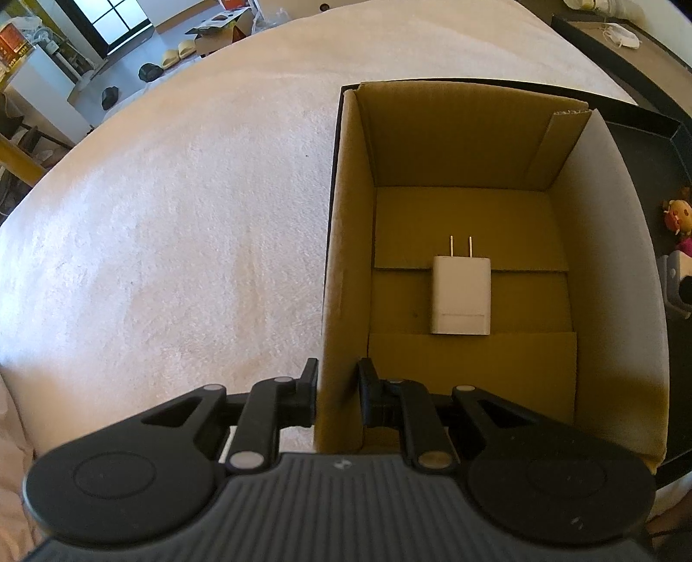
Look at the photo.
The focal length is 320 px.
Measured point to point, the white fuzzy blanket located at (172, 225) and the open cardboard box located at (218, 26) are 47.7 inches apart.
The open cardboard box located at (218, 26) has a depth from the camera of 35.1 inches.
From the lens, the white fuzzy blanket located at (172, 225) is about 10.9 inches away.
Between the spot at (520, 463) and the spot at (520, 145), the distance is 7.2 inches.
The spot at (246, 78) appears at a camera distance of 13.1 inches.
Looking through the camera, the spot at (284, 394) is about 3.8 inches away.
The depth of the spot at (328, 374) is 4.4 inches.
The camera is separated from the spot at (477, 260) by 6.9 inches.
